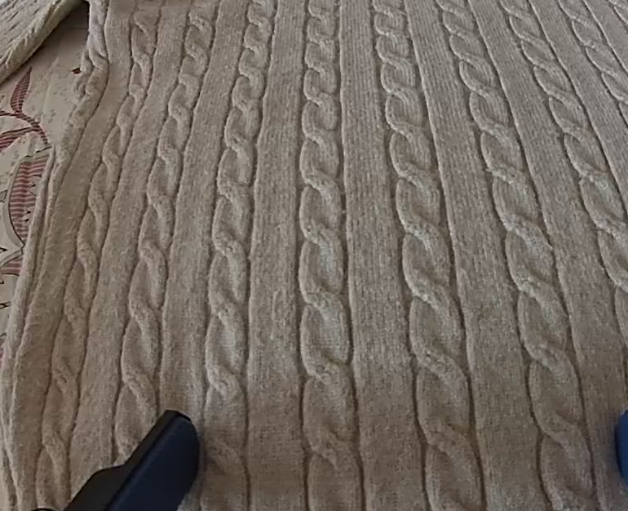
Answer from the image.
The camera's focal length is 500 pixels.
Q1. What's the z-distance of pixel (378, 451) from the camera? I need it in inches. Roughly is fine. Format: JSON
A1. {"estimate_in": 4}

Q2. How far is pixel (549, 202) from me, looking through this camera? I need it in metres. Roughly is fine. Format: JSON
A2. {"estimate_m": 0.13}

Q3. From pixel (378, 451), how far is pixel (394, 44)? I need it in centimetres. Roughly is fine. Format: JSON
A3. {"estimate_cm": 14}

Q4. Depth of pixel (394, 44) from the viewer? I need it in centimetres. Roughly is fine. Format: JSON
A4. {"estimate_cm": 18}

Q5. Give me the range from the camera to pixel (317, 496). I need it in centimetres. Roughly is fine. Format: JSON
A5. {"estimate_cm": 10}

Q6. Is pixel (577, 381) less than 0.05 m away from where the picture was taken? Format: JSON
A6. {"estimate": false}

